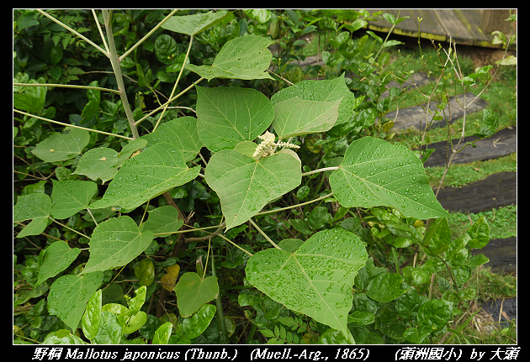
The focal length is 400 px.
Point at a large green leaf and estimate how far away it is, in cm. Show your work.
Pixel: (312, 275)
Edges: (247, 278), (363, 265)
Apparent size = √((363 - 247)² + (278 - 265)²) = 117 px
Actual size ≈ 15.7 cm
Distance from the camera = focal length · actual size / apparent size = 400 · 15.7 / 117 = 53.7 cm
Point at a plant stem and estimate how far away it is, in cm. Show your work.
Pixel: (119, 71)
Edges: (103, 9), (134, 139)
Apparent size = √((134 - 103)² + (139 - 9)²) = 134 px
Actual size ≈ 21.1 cm
Distance from the camera = focal length · actual size / apparent size = 400 · 21.1 / 134 = 63.0 cm
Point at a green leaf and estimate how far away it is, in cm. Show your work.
Pixel: (384, 180)
Edges: (341, 163), (448, 214)
Apparent size = √((448 - 341)² + (214 - 163)²) = 119 px
Actual size ≈ 16.1 cm
Distance from the camera = focal length · actual size / apparent size = 400 · 16.1 / 119 = 54.1 cm
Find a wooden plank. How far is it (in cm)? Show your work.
Pixel: (420, 115)
Edges: (385, 118), (485, 102)
Apparent size = √((485 - 385)² + (118 - 102)²) = 101 px
Actual size ≈ 43.1 cm
Distance from the camera = focal length · actual size / apparent size = 400 · 43.1 / 101 = 170.7 cm
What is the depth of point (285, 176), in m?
0.51
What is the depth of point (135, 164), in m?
0.54
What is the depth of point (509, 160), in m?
1.54
